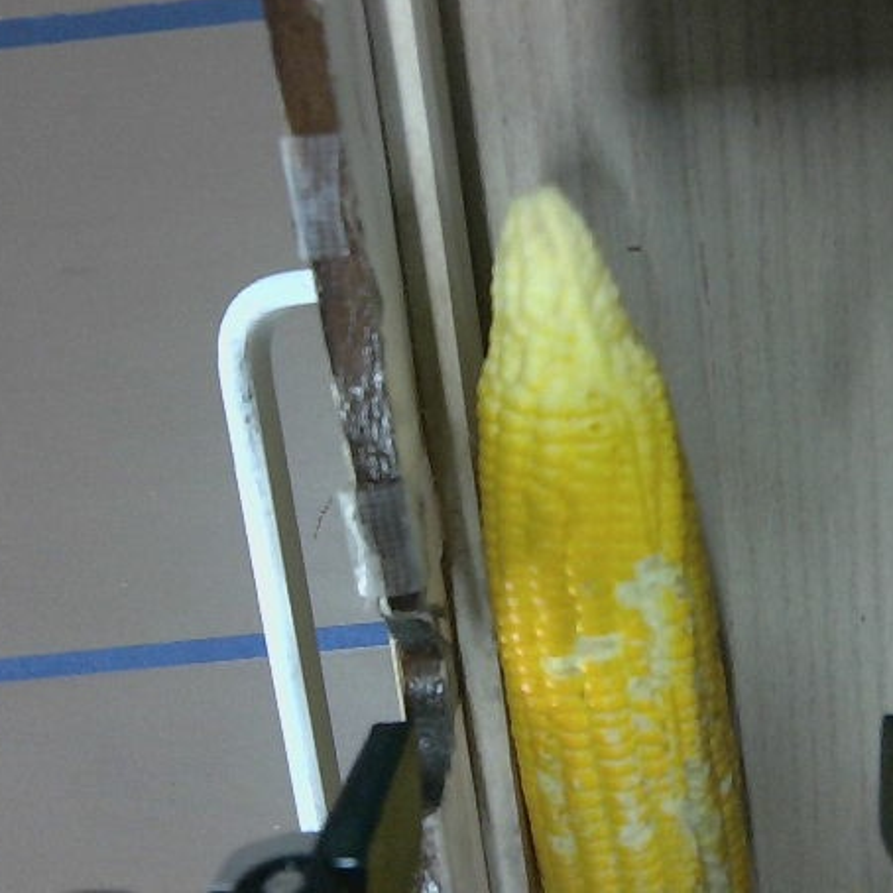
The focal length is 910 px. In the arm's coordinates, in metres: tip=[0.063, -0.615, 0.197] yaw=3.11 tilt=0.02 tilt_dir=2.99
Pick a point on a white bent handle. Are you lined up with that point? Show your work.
White bent handle: at (250, 317)
Going straight down, the gripper lands at: (630, 679)
Offset right in the image ≈ -0.078 m
Offset up in the image ≈ 0.078 m
Image right, in the arm's axes = (cos(yaw), sin(yaw)) = (cos(3.11), sin(3.11)) = (-1.000, 0.032)
Image up, in the arm's axes = (-sin(yaw), cos(yaw)) = (-0.032, -1.000)
Move = offset right × image right + offset up × image up = -0.078 × (-1.000, 0.032) + 0.078 × (-0.032, -1.000) = (0.076, -0.080) m
New position = tip + move = (0.063, -0.615) + (0.076, -0.080) = (0.139, -0.695) m
Length of the move = √(0.076² + (-0.080)²) = 0.110 m
Lined up (within 0.02 m)? 0.110 ≥ 0.02, so no
